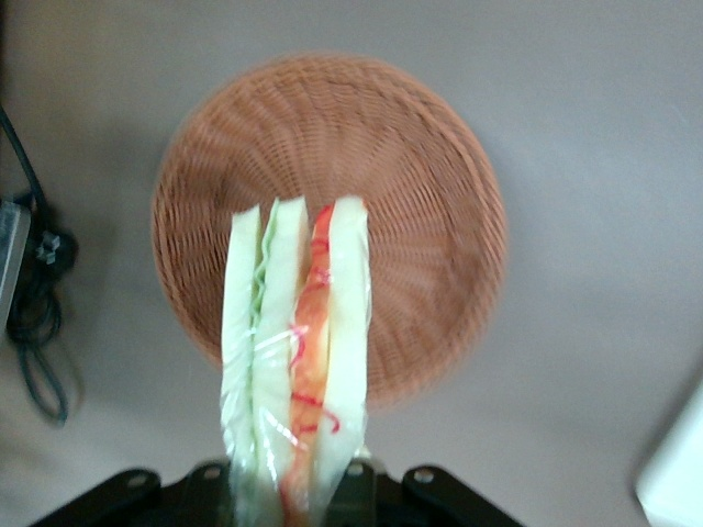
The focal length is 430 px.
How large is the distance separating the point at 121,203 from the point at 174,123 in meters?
0.099

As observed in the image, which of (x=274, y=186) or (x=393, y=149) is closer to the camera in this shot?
(x=393, y=149)

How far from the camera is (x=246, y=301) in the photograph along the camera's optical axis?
14.0 centimetres

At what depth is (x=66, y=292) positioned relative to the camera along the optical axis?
0.456m

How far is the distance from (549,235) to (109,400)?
1.632 feet

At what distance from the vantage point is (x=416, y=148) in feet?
1.159

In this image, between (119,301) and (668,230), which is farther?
(119,301)

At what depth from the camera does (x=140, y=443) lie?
1.612 feet

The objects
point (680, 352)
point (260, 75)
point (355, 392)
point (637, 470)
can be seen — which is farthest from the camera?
point (637, 470)

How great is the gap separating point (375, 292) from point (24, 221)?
1.009ft

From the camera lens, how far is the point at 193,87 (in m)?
0.384

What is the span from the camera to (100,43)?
0.387 metres

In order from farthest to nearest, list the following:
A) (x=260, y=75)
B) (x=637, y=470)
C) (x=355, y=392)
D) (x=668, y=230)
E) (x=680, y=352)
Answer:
(x=637, y=470)
(x=680, y=352)
(x=668, y=230)
(x=260, y=75)
(x=355, y=392)

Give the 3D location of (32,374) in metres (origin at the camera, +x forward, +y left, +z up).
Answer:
(0.486, 0.370, -0.122)

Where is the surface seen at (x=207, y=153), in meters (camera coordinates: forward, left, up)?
(0.359, 0.125, 0.098)

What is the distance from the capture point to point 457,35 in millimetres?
344

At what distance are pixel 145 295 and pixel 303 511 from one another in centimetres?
39.1

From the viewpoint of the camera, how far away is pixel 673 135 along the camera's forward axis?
33.9cm

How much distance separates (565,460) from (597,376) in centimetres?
9.5

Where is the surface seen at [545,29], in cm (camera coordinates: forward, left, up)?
(33.4, -15.0, 18.9)

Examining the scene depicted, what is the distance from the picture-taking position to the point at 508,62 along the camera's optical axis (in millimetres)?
343

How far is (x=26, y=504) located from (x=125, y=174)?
0.454m

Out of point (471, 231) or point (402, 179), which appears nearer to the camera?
point (471, 231)
